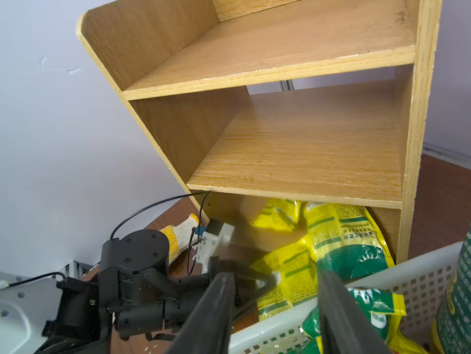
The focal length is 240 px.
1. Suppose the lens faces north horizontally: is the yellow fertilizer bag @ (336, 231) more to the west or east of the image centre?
east
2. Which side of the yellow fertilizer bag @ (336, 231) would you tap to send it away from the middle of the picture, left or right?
left
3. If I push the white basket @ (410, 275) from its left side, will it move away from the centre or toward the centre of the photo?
away from the centre
